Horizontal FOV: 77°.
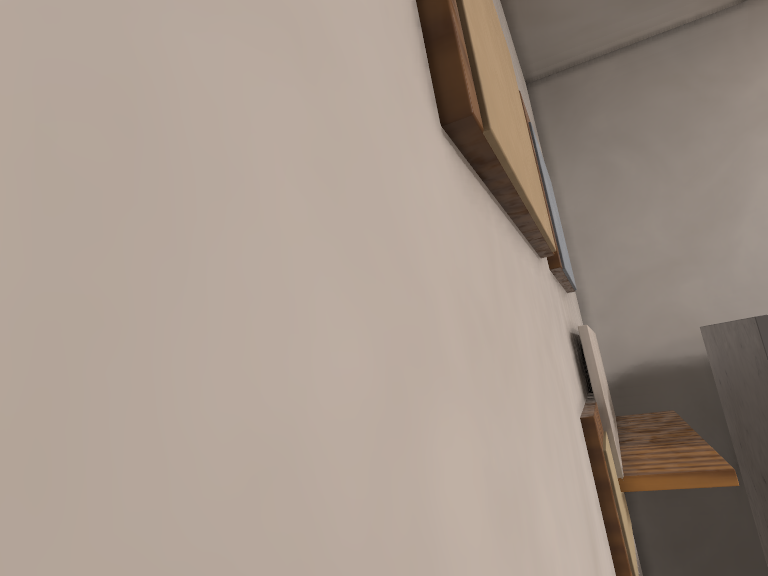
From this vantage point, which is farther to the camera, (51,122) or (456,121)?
(456,121)

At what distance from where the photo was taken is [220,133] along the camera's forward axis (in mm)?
107

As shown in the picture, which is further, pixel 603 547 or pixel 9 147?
pixel 603 547

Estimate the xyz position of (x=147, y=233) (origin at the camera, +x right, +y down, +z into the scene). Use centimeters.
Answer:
(-4.0, -0.9, 8.3)

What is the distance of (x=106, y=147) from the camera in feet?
0.260

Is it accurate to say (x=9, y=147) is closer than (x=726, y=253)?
Yes

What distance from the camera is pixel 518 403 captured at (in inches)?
13.83

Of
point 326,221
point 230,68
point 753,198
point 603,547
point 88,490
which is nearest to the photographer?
point 88,490

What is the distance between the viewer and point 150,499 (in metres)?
0.072

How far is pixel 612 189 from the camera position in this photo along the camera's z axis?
6.604 feet

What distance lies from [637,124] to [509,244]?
1.867 m

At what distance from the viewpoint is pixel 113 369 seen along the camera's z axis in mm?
72

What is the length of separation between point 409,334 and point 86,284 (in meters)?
0.127

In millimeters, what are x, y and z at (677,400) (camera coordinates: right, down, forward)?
(1112, 426, 1841)

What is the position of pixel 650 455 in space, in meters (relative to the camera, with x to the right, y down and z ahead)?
(0.609, 0.383, 1.111)

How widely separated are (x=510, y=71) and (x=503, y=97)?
0.274 meters

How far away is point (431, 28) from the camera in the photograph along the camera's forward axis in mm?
331

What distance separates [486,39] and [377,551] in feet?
1.520

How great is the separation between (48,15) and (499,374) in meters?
0.288

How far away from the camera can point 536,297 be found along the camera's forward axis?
0.618 meters

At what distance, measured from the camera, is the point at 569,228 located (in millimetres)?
2067

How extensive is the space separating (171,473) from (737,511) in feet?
7.332

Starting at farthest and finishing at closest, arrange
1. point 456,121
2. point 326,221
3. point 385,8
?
point 456,121 > point 385,8 > point 326,221
